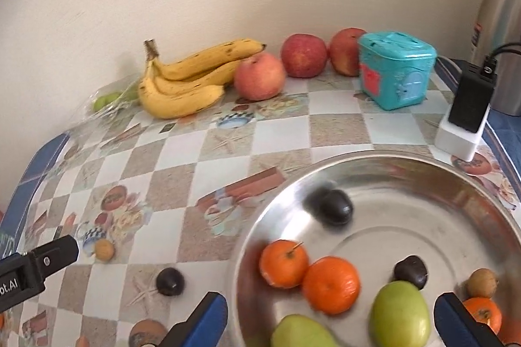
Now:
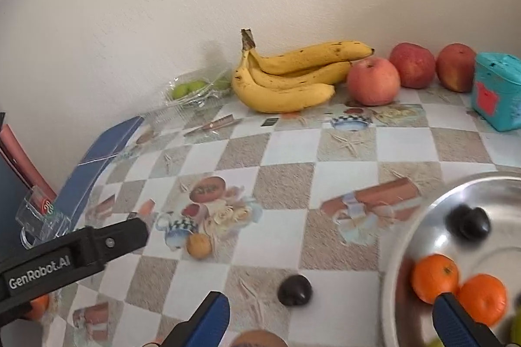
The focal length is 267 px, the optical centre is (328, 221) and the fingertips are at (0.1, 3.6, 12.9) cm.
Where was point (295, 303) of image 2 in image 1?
[170, 293]
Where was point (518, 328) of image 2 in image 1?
[374, 312]
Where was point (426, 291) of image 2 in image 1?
[272, 276]
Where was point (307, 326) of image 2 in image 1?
[182, 313]
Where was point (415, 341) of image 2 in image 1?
[265, 326]
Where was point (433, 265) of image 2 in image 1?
[274, 251]
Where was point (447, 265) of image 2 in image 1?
[290, 250]
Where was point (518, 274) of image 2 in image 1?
[388, 254]
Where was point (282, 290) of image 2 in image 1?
[157, 282]
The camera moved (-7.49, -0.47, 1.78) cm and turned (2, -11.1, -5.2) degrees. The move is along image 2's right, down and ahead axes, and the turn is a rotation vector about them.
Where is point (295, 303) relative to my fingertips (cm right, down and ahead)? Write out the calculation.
In image 1: (170, 293)
Lens distortion: too large to triangulate
Depth ≈ 18.9 cm
Right of the camera ≈ -2.5 cm
Down from the camera ≈ 6.0 cm
Offset = (right, down, depth) - fingertips = (-2.5, 6.0, 18.9) - (0.1, 3.6, 12.9) = (-2.6, 2.4, 6.0) cm
Between the fingers? no
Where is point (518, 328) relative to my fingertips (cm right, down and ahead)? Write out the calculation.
In image 1: (374, 312)
Lens distortion: too large to triangulate
Depth ≈ 13.9 cm
Right of the camera ≈ 13.1 cm
Down from the camera ≈ 7.4 cm
Offset = (right, down, depth) - fingertips = (13.1, 7.4, 13.9) - (0.1, 3.6, 12.9) = (13.0, 3.8, 1.0) cm
Between the fingers? no
